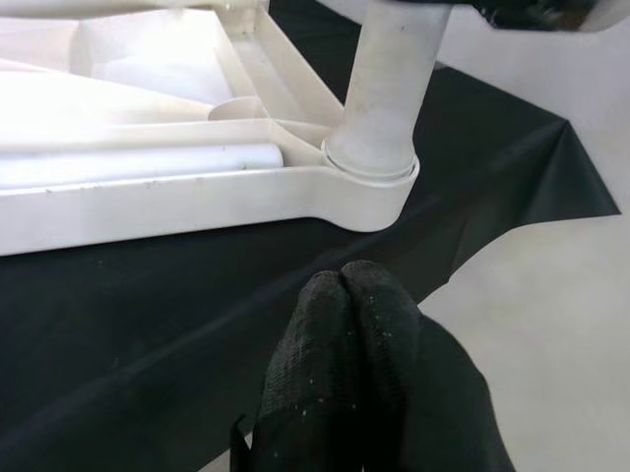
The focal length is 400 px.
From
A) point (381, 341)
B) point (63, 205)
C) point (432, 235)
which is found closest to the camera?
point (381, 341)

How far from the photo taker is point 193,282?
231 millimetres

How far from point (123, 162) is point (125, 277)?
0.07 m

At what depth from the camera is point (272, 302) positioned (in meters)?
0.23

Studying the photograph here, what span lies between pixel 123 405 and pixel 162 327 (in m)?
0.04

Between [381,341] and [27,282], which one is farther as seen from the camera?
[27,282]

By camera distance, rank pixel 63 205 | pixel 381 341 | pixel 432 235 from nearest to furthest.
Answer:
pixel 381 341, pixel 63 205, pixel 432 235

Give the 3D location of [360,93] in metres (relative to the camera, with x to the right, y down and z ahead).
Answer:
(0.024, -0.082, 0.231)

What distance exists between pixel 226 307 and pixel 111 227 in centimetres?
7.9

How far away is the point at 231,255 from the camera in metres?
0.25

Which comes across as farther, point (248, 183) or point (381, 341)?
point (248, 183)

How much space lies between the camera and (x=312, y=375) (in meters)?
0.06

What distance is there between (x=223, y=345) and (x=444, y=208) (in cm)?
20.3

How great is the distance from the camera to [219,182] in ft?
0.75

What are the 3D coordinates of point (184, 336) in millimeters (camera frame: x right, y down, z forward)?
(-70, 52, 210)

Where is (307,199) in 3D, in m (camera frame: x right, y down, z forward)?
(-0.008, -0.024, 0.263)

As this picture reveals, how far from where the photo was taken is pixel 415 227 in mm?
304

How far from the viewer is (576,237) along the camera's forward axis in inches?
19.31

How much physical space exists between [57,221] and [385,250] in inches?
7.87

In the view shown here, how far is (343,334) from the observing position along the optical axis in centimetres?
6.9

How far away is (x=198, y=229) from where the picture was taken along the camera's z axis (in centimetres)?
25.0

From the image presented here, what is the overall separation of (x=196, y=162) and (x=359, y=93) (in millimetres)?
104
